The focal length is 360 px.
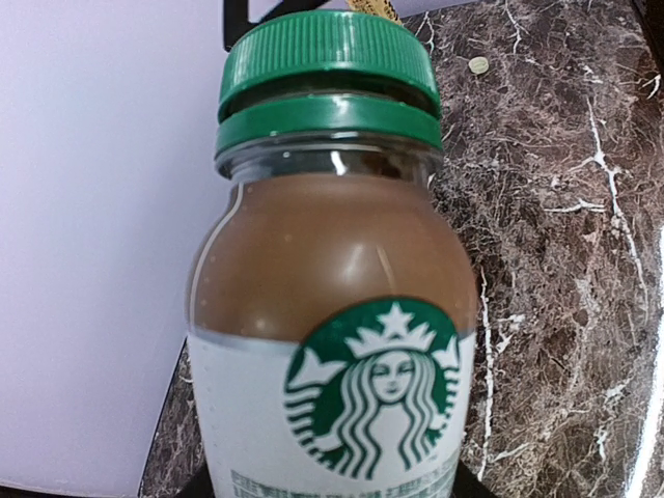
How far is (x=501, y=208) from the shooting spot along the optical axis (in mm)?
368

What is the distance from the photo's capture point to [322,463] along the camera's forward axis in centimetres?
5.0

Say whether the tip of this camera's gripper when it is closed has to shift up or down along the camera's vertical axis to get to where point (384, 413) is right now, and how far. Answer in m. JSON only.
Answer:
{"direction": "up", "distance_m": 0.029}

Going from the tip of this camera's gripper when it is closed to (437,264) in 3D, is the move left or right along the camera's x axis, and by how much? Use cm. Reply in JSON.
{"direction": "right", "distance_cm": 1.6}

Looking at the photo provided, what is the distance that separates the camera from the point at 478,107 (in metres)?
0.441

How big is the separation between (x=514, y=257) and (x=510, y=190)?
0.085 meters

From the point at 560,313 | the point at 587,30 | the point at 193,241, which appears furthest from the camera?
the point at 193,241

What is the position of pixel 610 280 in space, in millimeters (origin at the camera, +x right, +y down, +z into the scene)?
(276, 29, 264)

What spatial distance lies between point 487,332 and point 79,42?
707mm

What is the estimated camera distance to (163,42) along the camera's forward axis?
1.745ft

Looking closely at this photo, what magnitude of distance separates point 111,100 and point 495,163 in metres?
0.583

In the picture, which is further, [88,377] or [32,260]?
[88,377]

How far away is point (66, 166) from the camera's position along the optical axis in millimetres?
438

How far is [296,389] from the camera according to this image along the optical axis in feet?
0.166

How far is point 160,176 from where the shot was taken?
1.856 ft

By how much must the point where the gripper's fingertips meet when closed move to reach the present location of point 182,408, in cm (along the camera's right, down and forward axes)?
(-24.0, 21.2, 43.4)

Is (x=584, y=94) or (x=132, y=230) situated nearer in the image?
(x=584, y=94)

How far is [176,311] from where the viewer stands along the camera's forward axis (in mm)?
606

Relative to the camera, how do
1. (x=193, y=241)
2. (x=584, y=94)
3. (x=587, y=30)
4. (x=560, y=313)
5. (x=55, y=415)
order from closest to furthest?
(x=560, y=313) < (x=584, y=94) < (x=587, y=30) < (x=55, y=415) < (x=193, y=241)

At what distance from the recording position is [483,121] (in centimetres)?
42.7

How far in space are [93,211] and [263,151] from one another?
0.550 m

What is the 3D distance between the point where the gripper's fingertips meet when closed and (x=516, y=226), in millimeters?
339

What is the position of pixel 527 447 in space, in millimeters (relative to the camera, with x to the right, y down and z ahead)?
(184, 178, 251)

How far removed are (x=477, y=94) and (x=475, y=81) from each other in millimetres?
31

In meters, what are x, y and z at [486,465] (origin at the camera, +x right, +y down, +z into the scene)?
(0.151, 0.200, 0.265)

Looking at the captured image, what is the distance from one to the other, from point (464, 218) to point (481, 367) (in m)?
0.171

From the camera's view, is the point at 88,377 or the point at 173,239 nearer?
the point at 88,377
